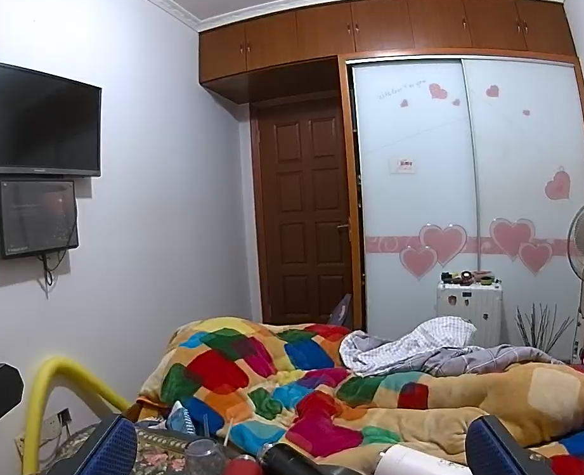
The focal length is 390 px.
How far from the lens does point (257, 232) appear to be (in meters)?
3.259

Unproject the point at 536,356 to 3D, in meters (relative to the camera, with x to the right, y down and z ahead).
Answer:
(0.660, 0.292, 0.871)

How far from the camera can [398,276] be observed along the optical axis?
7.580 ft

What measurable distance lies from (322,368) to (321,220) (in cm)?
195.3

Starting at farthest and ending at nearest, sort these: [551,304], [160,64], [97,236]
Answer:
[160,64] → [551,304] → [97,236]

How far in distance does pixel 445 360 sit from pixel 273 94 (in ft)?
8.732

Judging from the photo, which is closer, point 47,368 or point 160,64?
point 47,368

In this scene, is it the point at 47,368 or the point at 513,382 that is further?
the point at 47,368

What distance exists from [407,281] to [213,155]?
5.380 feet

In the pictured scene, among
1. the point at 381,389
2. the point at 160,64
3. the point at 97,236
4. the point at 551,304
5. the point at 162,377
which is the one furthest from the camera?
the point at 160,64

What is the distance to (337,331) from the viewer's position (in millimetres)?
1361

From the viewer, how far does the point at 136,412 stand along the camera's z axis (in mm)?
1018

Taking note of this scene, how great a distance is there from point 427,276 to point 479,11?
1.799 m

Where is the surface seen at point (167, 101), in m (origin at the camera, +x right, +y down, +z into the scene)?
(-0.768, -0.881, 2.287)

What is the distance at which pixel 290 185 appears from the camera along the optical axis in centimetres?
316.5

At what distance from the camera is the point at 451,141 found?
85.88 inches

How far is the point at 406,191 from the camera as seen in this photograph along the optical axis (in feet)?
7.495

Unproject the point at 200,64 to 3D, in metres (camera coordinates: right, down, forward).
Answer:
(-0.661, -1.303, 2.657)

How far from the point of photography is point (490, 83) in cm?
206.9

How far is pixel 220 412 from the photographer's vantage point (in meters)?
0.865

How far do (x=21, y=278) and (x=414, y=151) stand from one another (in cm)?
213.7

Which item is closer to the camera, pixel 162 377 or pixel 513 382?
pixel 513 382

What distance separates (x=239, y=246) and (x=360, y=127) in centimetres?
138.5
